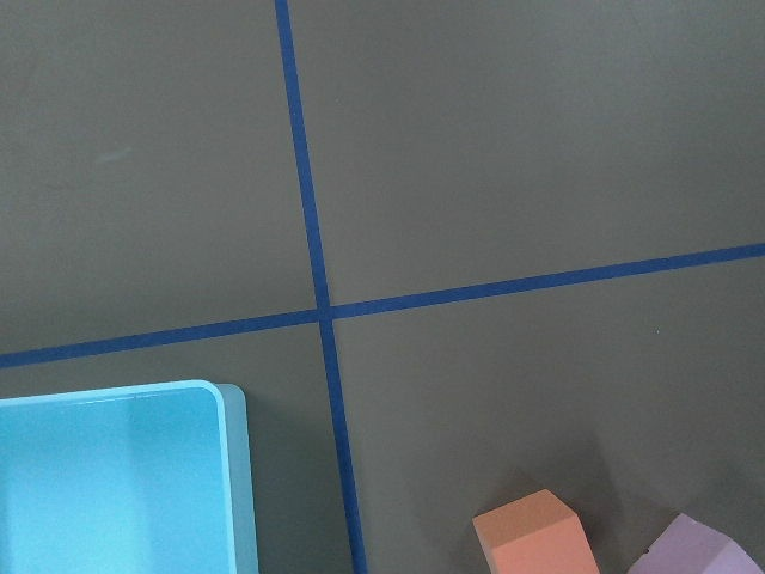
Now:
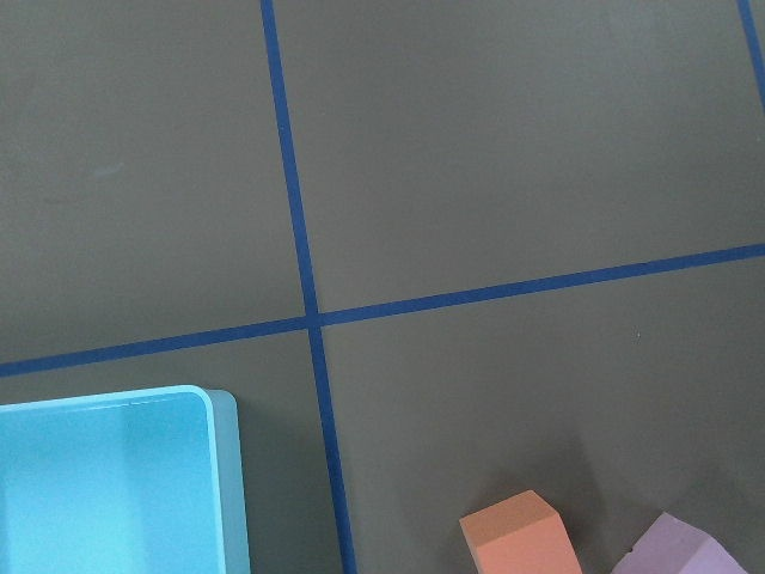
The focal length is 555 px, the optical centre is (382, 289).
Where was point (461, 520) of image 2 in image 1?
[474, 520]
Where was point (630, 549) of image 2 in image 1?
[646, 550]
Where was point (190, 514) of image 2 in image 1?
[197, 511]
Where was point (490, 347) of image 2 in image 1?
[506, 343]
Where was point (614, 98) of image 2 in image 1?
[637, 88]
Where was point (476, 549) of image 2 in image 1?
[491, 550]
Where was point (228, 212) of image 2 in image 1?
[238, 200]
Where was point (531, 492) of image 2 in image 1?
[546, 491]
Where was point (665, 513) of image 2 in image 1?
[682, 514]
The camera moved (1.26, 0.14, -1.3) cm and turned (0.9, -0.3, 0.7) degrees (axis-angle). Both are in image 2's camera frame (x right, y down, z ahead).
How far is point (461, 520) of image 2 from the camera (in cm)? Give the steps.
Match in image 1: (474, 520)
Lens distortion: small
With the camera's turn undone = (474, 520) rotated by (-0.9, 0.3, -0.7) degrees = (481, 529)
Shift in x = 481 − 461 = 20 px
Pixels from centre = 481 − 382 = 99 px
Depth = (focal length × move right − pixels from centre × move ahead) ÷ shift = (555 × 1.26 − 99 × (-1.3)) ÷ 20 = (699.3 − (-128.7)) ÷ 20 = 828 ÷ 20 = 41.4 cm
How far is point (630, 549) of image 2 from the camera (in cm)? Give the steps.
Match in image 1: (646, 550)
Lens distortion: small
With the camera's turn undone = (646, 550) rotated by (-0.9, 0.3, -0.7) degrees = (655, 558)
Shift in x = 655 − 630 = 25 px
Pixels from centre = 655 − 382 = 273 px
Depth = (focal length × move right − pixels from centre × move ahead) ÷ shift = (555 × 1.26 − 273 × (-1.3)) ÷ 25 = (699.3 − (-354.9)) ÷ 25 = 1054.2 ÷ 25 = 42.2 cm
